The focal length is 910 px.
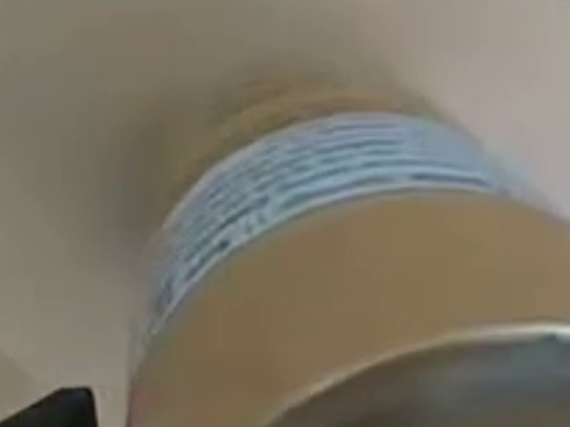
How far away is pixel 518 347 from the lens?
0.227 feet

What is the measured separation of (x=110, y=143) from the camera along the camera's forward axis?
0.545 feet

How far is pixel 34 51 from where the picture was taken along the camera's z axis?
0.523ft

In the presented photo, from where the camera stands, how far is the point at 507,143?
6.92 inches

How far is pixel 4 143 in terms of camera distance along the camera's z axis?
6.44 inches

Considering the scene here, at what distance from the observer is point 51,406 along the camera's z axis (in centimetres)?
9.9

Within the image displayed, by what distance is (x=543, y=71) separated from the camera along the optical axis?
172 mm

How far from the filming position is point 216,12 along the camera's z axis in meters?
0.162

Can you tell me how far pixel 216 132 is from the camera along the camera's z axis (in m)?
0.168
